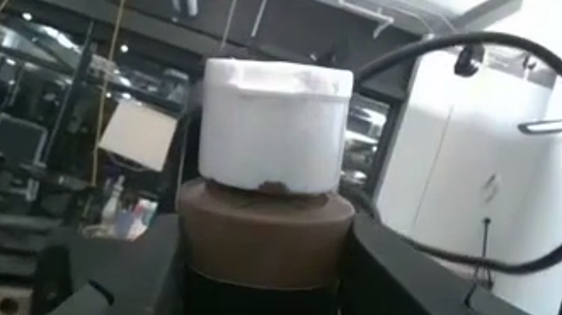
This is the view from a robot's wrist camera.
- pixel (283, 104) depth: 9 cm.
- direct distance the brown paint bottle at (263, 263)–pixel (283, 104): 3 cm.
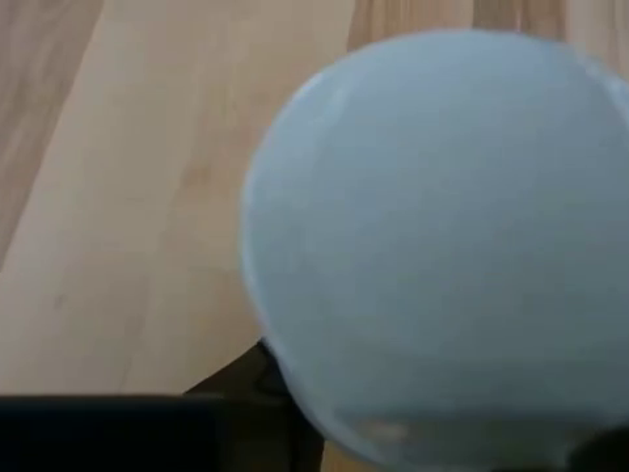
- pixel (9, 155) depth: 14 cm.
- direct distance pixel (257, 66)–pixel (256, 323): 9 cm.
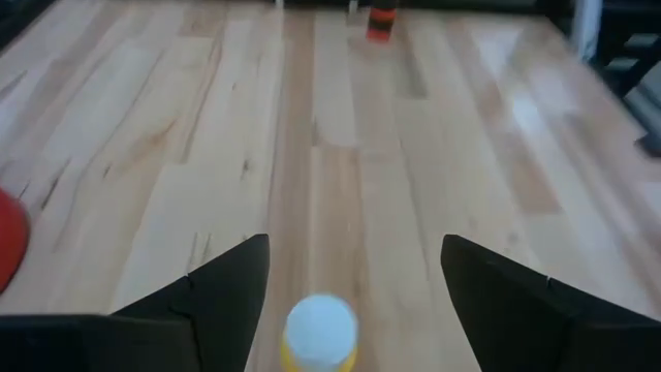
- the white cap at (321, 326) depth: 12 cm.
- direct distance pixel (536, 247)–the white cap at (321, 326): 22 cm.
